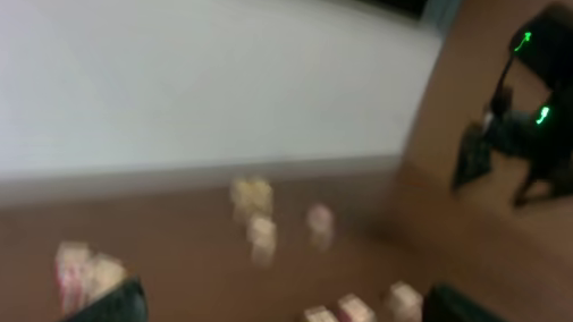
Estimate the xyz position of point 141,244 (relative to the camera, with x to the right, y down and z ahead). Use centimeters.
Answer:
(-21.2, 12.2, 53.4)

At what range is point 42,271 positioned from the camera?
1.447 ft

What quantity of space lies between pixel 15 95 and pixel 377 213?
68.2 cm

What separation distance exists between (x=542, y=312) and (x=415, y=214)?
0.305 meters

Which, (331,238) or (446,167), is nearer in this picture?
(331,238)

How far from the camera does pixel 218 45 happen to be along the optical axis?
641 millimetres

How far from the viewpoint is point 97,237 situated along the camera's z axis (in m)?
0.523

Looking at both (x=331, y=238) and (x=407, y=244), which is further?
(x=407, y=244)

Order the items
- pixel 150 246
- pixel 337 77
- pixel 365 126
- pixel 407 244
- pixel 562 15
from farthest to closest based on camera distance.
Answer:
pixel 365 126
pixel 337 77
pixel 407 244
pixel 150 246
pixel 562 15

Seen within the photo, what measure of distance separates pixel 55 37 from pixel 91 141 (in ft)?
0.521

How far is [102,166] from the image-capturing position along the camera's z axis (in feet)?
1.993

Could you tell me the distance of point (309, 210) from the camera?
29.65 inches

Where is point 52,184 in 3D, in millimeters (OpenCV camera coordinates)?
(-367, 37, 572)

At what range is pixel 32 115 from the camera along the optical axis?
1.699 feet

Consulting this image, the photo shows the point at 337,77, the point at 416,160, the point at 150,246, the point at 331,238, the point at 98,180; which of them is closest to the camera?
the point at 150,246

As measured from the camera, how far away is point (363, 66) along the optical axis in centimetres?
87.0

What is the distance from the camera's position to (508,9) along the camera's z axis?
89.2 centimetres

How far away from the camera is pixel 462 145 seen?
44.9 centimetres

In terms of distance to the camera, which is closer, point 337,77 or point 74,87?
point 74,87

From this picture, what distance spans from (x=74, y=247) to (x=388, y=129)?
81.0 centimetres

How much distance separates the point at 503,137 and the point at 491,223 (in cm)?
57.7

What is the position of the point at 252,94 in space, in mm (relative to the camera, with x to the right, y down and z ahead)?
(-66, -129, 721)

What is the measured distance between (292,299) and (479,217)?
651 millimetres
